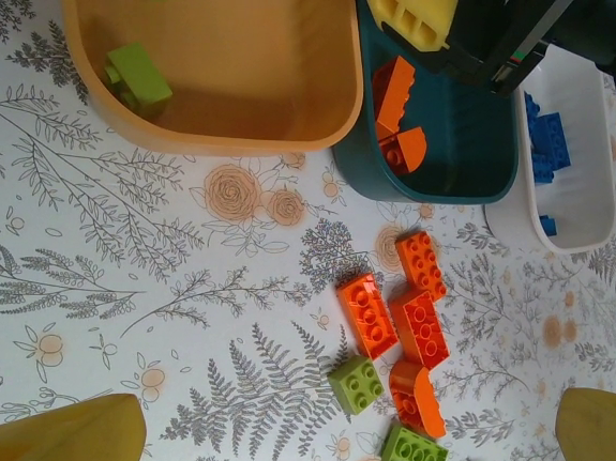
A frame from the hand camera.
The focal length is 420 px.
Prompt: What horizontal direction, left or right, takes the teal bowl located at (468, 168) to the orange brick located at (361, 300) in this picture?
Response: left

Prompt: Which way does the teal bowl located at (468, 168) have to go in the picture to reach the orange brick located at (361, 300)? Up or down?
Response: down

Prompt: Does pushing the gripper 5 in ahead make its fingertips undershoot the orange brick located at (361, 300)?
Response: yes

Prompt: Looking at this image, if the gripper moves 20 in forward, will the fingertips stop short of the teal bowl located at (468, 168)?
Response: no

